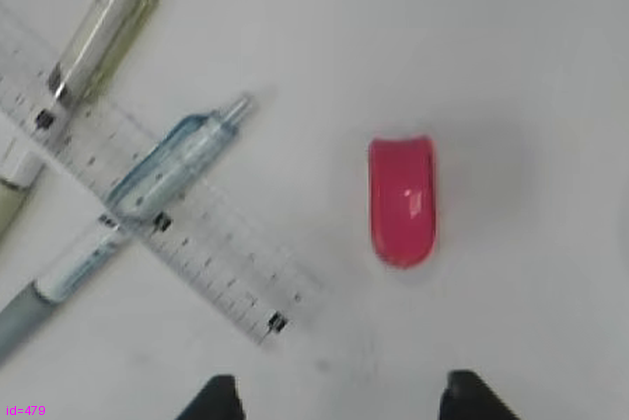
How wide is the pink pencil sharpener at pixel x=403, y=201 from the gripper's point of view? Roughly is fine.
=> 2 centimeters.
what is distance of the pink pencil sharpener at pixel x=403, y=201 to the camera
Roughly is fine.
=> 20 centimeters.
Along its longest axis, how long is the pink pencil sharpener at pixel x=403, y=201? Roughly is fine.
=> 4 centimeters.
